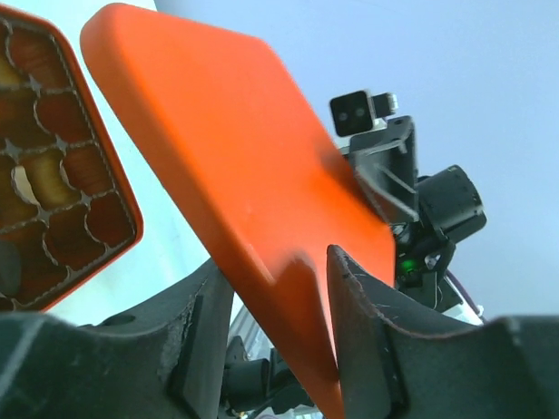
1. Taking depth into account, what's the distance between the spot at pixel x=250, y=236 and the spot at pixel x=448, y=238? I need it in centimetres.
~31.0 centimetres
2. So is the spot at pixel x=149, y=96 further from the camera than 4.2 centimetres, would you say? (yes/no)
yes
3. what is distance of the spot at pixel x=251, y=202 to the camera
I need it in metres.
~0.125 metres
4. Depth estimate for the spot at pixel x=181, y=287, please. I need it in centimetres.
~9.7 centimetres
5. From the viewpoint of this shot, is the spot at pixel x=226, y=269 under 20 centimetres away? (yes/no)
yes
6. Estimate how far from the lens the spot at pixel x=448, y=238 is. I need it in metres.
~0.362 metres
